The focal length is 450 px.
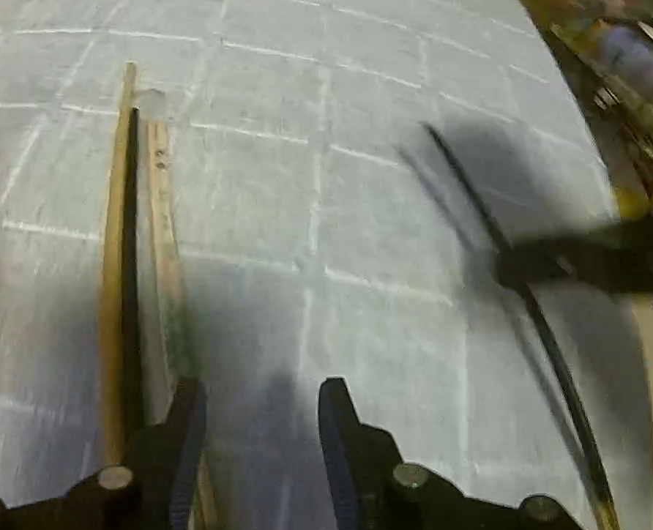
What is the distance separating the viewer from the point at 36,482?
12.1 cm

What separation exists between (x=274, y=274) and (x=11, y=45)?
0.745ft

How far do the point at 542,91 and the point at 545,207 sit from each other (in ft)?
0.44

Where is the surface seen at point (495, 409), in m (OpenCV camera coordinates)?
(0.078, 0.063, 0.185)

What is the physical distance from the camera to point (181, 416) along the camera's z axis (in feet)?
0.31

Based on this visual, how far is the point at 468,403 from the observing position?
183 mm

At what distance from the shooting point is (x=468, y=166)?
9.92 inches

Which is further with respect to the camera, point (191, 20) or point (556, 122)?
point (556, 122)

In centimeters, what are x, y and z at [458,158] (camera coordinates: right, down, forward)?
(7.9, -6.2, 25.3)

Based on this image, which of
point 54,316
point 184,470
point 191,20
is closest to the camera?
point 184,470

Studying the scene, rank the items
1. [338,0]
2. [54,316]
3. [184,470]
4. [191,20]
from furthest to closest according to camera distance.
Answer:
[338,0] > [191,20] > [54,316] > [184,470]

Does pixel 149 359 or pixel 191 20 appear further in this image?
pixel 191 20

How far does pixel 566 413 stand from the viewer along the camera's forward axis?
0.639 ft

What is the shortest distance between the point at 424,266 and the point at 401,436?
0.262 feet

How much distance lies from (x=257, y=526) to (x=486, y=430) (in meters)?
0.10

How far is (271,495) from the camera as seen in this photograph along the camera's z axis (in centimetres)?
14.5

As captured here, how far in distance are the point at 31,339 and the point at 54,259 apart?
36 mm

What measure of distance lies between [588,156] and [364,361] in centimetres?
26.2

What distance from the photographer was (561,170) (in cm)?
28.2

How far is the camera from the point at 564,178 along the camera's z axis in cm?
27.9

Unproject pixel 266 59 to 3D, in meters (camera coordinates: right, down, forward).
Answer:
(-0.033, -0.124, 0.249)

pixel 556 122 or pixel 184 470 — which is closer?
pixel 184 470

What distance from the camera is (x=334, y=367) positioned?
17.4 cm
